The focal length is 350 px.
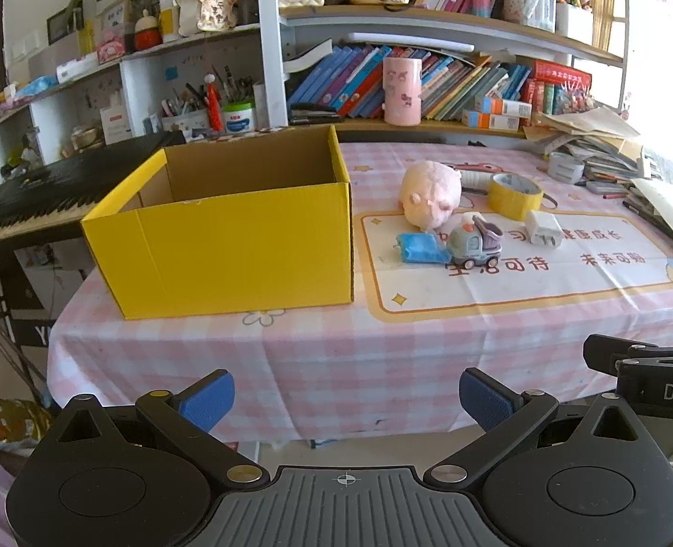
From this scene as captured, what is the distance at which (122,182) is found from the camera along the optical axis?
12.20 inches

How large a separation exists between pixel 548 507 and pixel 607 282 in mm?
404

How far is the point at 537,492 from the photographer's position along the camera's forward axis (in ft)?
0.153

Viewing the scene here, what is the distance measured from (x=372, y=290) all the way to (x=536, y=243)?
233 millimetres

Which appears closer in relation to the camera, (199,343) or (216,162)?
(199,343)

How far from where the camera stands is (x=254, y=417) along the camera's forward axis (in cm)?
36.3

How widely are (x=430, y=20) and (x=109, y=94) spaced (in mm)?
1015

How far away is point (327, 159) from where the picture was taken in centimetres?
43.5

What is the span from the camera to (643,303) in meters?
0.291

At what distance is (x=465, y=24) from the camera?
0.651 meters

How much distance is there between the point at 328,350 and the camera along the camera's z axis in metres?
0.296

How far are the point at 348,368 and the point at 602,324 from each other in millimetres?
273

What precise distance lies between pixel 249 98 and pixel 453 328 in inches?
31.70

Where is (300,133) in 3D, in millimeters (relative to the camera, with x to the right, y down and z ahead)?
(-47, -176, 414)

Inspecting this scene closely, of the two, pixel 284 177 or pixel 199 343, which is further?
pixel 284 177

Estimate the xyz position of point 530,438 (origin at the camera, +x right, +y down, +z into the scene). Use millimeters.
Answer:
(47, 40, 69)

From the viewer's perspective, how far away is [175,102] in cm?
83.8

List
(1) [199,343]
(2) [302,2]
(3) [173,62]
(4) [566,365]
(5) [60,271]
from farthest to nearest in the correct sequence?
(5) [60,271] > (3) [173,62] > (2) [302,2] > (4) [566,365] > (1) [199,343]

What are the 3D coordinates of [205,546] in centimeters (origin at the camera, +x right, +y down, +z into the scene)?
(-2.1, 4.2, 3.9)

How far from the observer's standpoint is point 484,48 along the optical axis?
758mm

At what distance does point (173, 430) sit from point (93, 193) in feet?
2.465

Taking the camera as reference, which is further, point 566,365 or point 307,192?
point 566,365

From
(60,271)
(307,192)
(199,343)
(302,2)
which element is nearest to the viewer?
(307,192)
